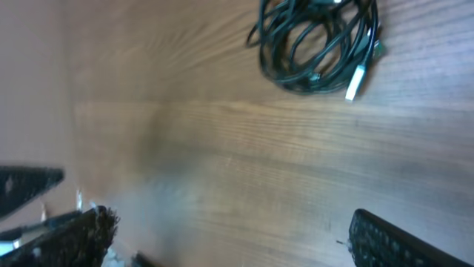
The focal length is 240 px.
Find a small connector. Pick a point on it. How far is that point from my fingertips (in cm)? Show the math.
Where the fingertips would meet: pixel (234, 220), depth ≈ 9.5 cm
Small connector: pixel (359, 73), depth ≈ 21.8 cm
Forward = object depth - fingertip depth = 21.8 - 9.5 = 12.3 cm
Right of the fingertips ≈ 11.4 cm
Down from the fingertips ≈ -8.8 cm
Straight-line distance = √(forward² + right² + down²) = √(12.3² + 11.4² + (-8.8)²) = 18.9 cm
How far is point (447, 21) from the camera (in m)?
0.191
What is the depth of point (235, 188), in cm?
35.4
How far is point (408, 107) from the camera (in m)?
0.212
